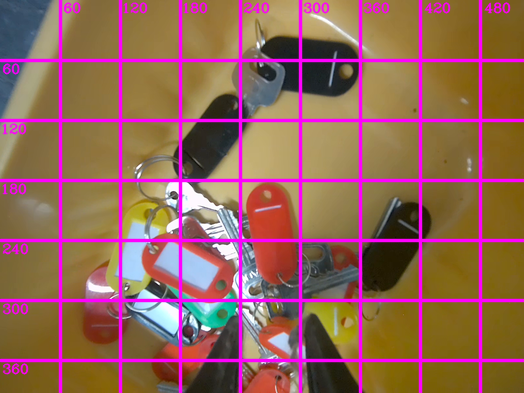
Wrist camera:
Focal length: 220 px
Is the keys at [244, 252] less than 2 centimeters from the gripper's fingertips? Nope
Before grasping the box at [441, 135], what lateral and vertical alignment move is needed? 8.2 centimeters right; 6.4 centimeters up
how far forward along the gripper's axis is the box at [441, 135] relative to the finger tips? 4.8 centimeters
